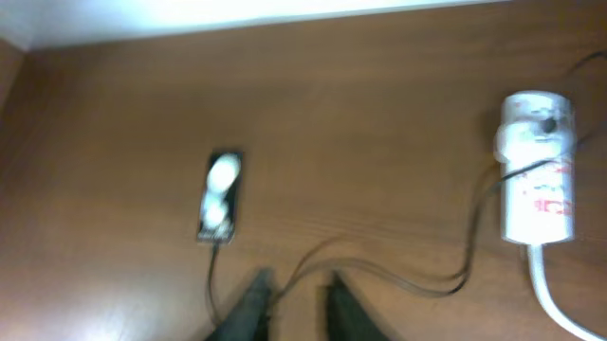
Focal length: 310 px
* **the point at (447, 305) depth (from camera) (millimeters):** 405
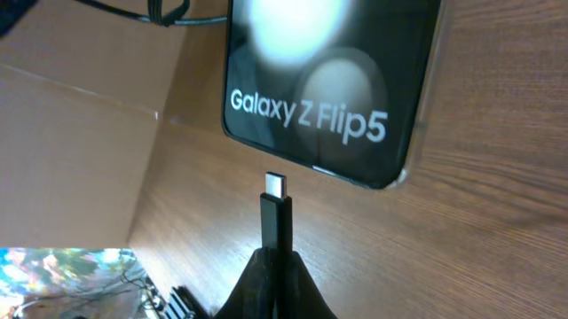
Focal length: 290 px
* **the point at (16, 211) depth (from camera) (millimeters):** 659
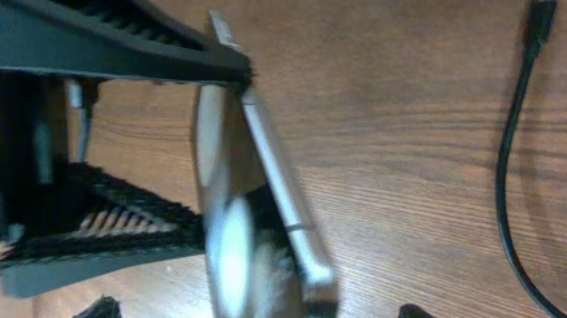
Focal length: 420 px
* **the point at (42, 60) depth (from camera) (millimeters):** 105
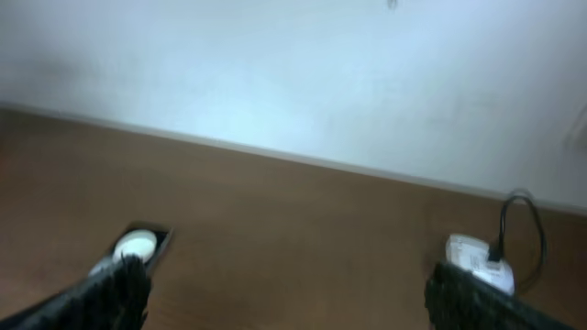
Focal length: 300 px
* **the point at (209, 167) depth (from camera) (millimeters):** 634
